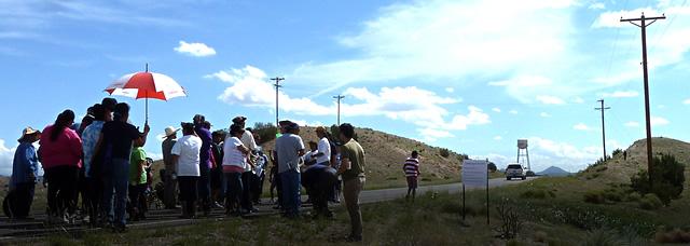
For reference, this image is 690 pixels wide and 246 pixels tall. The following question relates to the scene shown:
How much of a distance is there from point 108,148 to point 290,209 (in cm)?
343

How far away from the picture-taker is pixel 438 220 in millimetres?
14562

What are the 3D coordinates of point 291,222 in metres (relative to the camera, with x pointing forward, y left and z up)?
(10.88, 0.83, -1.55)

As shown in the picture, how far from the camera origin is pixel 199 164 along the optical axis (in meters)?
12.1

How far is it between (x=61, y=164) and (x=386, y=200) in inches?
459

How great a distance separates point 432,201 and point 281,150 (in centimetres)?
752

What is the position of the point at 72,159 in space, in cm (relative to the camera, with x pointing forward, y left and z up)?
(970, 378, -50)

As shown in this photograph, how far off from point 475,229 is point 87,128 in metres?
8.65

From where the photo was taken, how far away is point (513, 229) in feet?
48.2

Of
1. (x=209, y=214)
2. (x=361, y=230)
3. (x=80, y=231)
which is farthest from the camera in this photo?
(x=209, y=214)

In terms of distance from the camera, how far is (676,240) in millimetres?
21375

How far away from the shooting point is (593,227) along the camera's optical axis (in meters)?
19.4

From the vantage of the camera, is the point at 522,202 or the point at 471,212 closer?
the point at 471,212

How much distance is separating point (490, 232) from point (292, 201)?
5.29 metres

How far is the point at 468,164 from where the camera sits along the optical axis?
14594 millimetres

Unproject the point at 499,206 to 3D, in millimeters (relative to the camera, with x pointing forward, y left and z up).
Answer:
(19297, -4273, -2308)

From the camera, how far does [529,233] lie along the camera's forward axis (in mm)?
15922

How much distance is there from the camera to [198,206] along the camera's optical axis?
14102 millimetres

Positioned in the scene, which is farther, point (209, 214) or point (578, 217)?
point (578, 217)

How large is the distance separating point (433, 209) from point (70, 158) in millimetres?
9190

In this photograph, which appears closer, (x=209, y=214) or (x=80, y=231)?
(x=80, y=231)

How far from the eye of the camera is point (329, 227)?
11.3m

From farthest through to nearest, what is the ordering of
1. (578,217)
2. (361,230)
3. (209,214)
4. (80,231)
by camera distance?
(578,217), (209,214), (361,230), (80,231)
